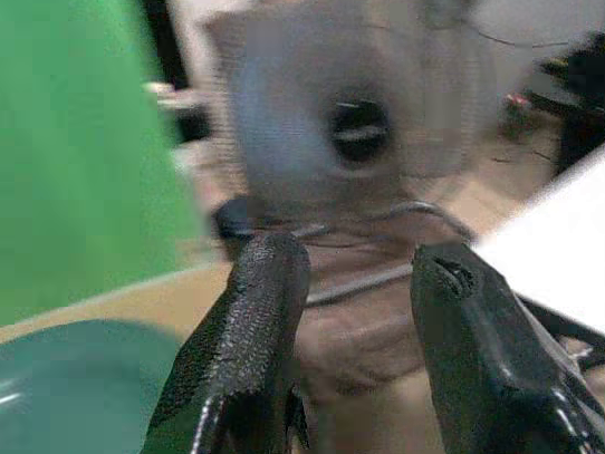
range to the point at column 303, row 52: 64 centimetres
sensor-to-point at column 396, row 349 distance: 66 centimetres
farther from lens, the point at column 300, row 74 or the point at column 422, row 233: the point at column 422, row 233
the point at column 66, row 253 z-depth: 36 centimetres
